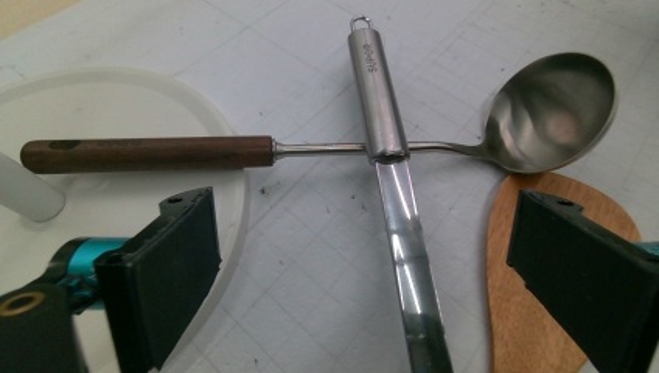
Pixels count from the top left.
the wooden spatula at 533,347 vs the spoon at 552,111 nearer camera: The wooden spatula
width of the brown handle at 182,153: 16 millimeters
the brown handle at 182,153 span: 124 millimeters
